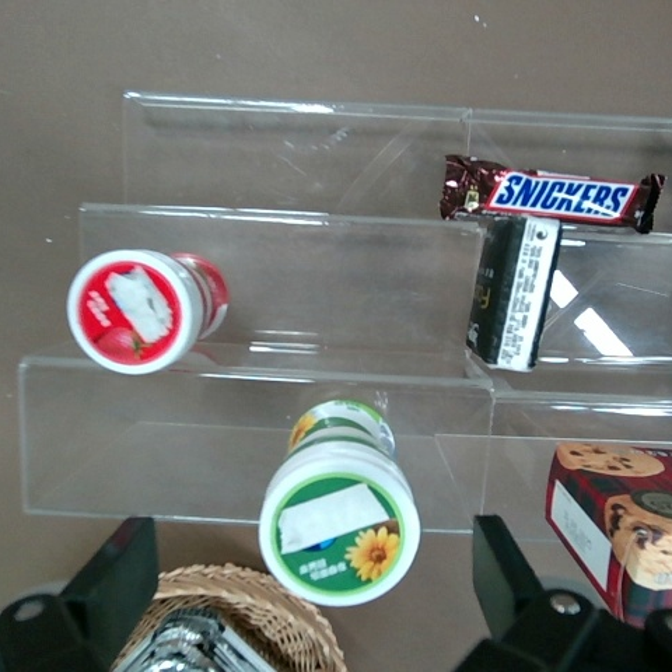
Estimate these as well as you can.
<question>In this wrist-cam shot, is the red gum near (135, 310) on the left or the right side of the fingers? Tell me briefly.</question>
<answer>left</answer>
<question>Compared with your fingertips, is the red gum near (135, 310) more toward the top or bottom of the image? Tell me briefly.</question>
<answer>The red gum near (135, 310) is closer to the top edge than the fingertips.</answer>
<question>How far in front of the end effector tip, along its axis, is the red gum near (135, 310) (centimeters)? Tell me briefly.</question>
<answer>About 8.6 cm, forward only.</answer>
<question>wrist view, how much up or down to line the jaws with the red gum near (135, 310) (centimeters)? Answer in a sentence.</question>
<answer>The red gum near (135, 310) is 5.4 cm up.</answer>
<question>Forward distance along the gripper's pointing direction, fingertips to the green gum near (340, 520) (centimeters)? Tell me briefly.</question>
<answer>Approximately 2.6 cm.</answer>
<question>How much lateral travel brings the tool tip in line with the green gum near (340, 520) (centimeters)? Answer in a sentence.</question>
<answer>I'd say 0.6 cm right.</answer>
